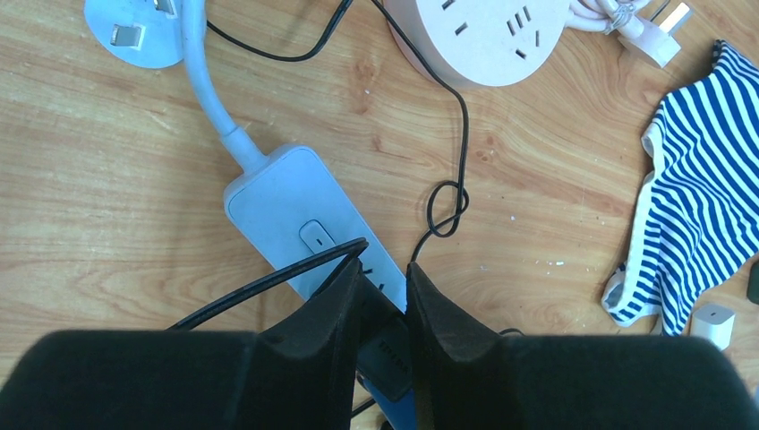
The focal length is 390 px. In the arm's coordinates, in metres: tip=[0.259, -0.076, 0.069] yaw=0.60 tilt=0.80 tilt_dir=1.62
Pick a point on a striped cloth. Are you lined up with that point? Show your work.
Striped cloth: at (694, 242)
Spot straight below the gripper: (354, 247)
Offset right in the image ≈ 0.342 m
Offset up in the image ≈ -0.042 m
Image right, in the arm's axes = (cos(yaw), sin(yaw)) = (cos(0.60), sin(0.60)) = (0.825, 0.565)
Image up, in the arm's axes = (-sin(yaw), cos(yaw)) = (-0.565, 0.825)
Move = offset right * image right + offset up * image up = 0.342 * (0.825, 0.565) + (-0.042) * (-0.565, 0.825) = (0.306, 0.159) m
Goal = tip + move = (0.259, -0.076) + (0.306, 0.159) = (0.565, 0.083) m
Distance to move = sqrt(0.306^2 + 0.159^2) = 0.345 m
Lined up (within 0.02 m)? 0.345 >= 0.02, so no
